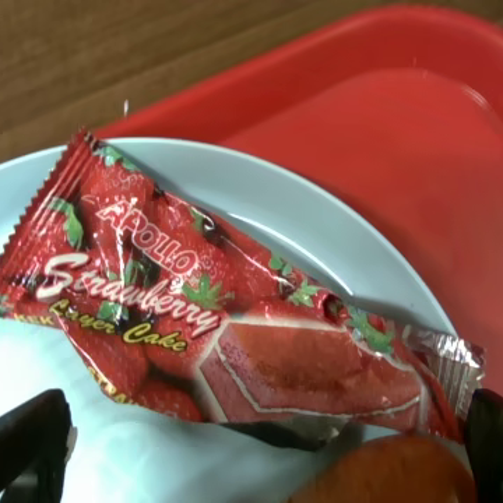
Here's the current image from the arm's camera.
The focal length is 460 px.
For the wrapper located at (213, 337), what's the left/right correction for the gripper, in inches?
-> Left: 0.5 in
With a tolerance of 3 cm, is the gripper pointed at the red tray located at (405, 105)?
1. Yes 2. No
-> 2
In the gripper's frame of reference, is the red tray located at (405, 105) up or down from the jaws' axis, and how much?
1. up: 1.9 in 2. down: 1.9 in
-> 1
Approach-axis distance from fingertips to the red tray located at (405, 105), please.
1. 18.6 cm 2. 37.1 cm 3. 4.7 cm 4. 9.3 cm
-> 4
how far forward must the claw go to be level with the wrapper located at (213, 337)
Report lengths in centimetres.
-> 2.0 cm
